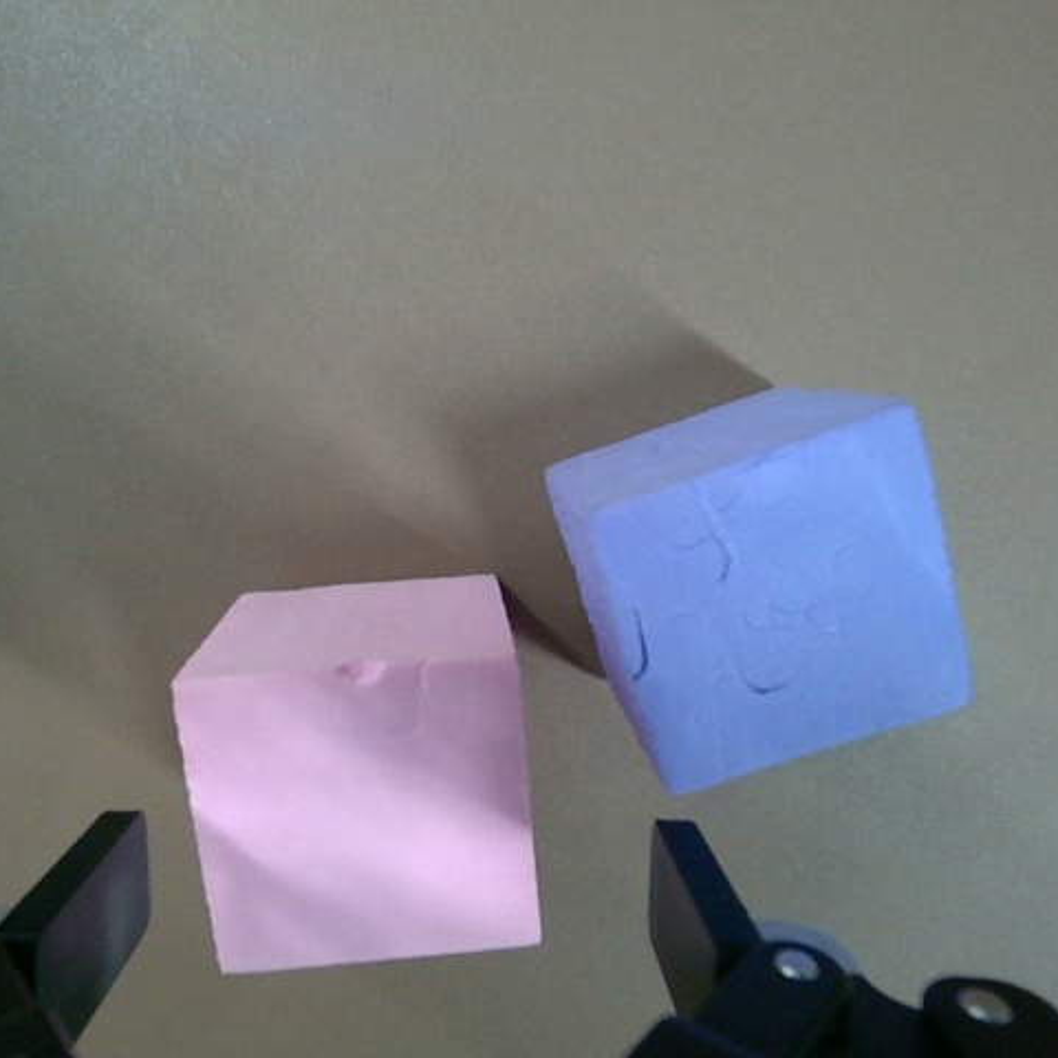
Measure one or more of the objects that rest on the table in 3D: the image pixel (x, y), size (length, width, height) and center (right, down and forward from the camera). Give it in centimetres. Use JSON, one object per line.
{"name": "blue cube", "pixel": [765, 578], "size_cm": [6.2, 5.9, 6.1], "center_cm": [4.0, 0.8, 18.4]}
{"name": "pink cube", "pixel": [355, 754], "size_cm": [6.0, 5.9, 6.3], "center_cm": [-3.4, 4.5, 18.1]}

